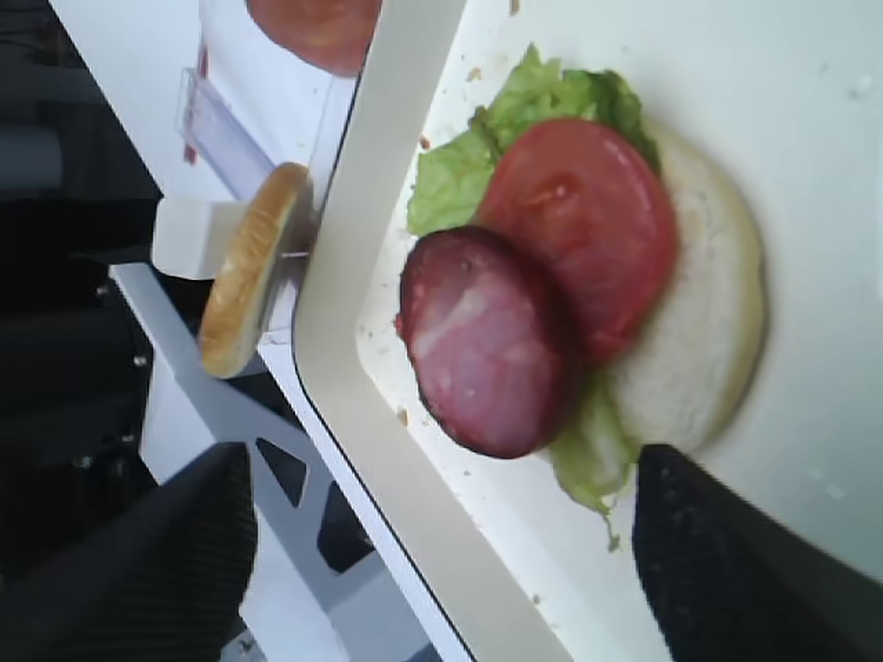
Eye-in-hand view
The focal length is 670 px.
Operator: Does a 2 centimeters opening suffice to grasp the glossy red tomato slice @ (595, 229) across its width? (yes/no)
Robot: no
Operator: What does the glossy red tomato slice @ (595, 229) measure lengthwise in centimetres? A rough figure will do.
Robot: 5
